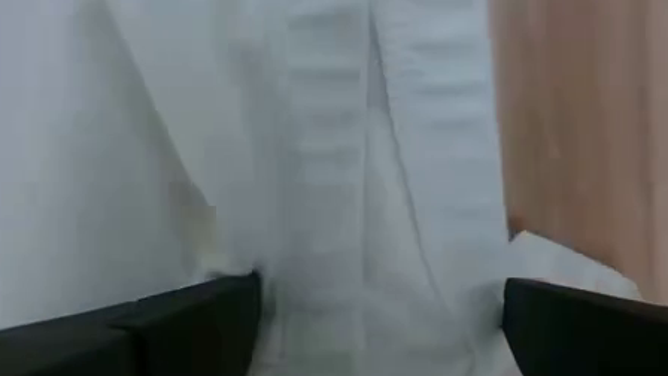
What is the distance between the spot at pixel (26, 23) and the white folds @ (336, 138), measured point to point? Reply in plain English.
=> A string stretched from the spot at pixel (26, 23) to the white folds @ (336, 138) would measure 7.4 cm.
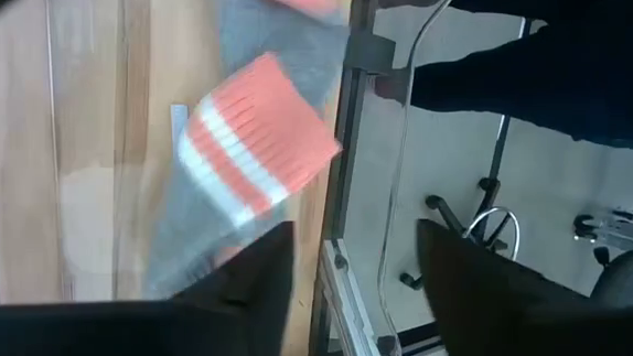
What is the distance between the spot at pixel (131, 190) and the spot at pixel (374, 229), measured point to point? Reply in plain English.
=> A string stretched from the spot at pixel (131, 190) to the spot at pixel (374, 229) would measure 19.6 cm.
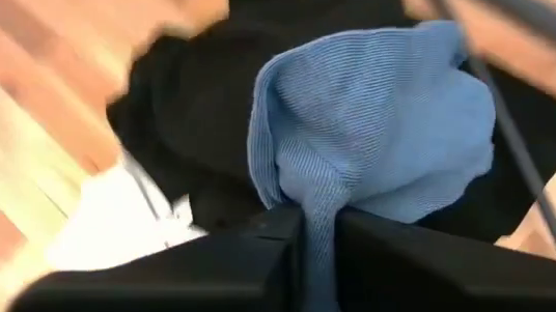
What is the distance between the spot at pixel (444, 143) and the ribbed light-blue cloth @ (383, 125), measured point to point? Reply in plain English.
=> A string stretched from the spot at pixel (444, 143) to the ribbed light-blue cloth @ (383, 125) would measure 2.9 cm.
